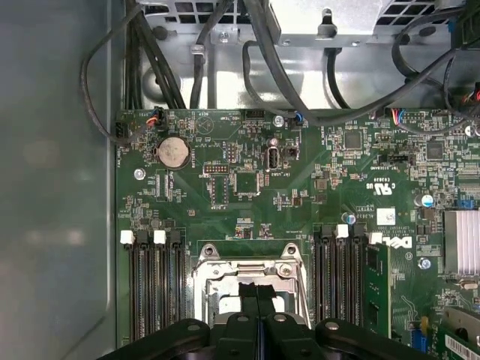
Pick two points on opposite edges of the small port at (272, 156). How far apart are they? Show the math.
Real size ≈ 1.4 cm
Edge pixels: (272, 147), (272, 169)
Size in the image = 169 − 147 = 22 px
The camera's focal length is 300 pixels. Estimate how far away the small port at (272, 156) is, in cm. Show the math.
Distance = focal length × real size ÷ size in the image = 300 × 1.4 ÷ 22 = 19.1 cm
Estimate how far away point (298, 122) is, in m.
0.19
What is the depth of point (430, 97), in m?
0.22
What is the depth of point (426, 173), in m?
0.21
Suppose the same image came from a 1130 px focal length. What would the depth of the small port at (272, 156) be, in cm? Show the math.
Distance = focal length × real size ÷ size in the image = 1130 × 1.4 ÷ 22 = 71.9 cm
